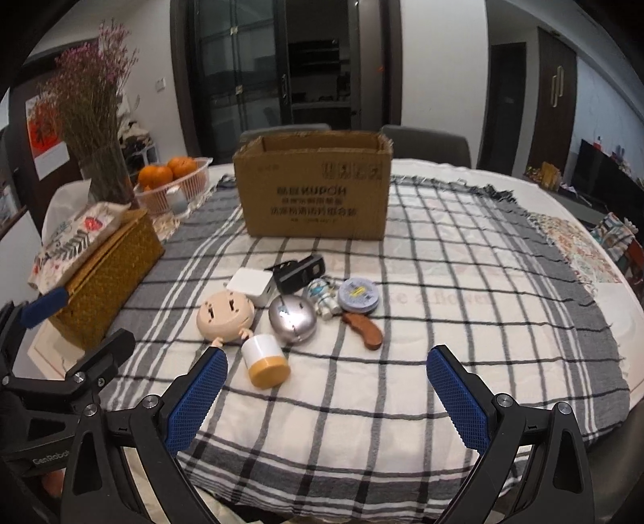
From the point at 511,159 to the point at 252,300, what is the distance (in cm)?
337.2

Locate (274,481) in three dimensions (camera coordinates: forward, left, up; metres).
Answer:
(0.155, 0.044, -0.173)

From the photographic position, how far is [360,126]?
1.555 m

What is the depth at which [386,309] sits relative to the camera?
0.957 feet

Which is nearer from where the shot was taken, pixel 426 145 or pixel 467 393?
pixel 467 393

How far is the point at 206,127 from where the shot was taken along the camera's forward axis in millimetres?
1488

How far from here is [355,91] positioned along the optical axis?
138.6 cm

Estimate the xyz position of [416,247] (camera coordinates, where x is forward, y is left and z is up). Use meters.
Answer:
(0.382, -0.147, 0.049)

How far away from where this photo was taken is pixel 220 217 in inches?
19.04

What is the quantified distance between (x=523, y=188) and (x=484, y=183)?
21.8cm

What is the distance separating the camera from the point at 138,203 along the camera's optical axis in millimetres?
521

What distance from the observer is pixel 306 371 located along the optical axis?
238 mm

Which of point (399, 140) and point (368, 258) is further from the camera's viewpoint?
point (399, 140)

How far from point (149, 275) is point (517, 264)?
2.133 ft

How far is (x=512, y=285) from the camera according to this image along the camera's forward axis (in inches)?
12.10

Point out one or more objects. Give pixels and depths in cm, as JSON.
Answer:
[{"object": "white adapter", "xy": [250, 284], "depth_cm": 30.1}, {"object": "round tin", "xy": [357, 296], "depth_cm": 28.5}, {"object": "round beige toy", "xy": [226, 317], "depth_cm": 24.8}, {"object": "black charger", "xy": [300, 274], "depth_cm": 31.3}, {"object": "open cardboard box", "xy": [316, 188], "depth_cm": 33.5}, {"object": "white-and-orange jar", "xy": [266, 361], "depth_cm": 20.6}]

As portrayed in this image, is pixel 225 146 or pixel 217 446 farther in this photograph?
pixel 225 146

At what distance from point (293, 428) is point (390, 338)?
13.9cm
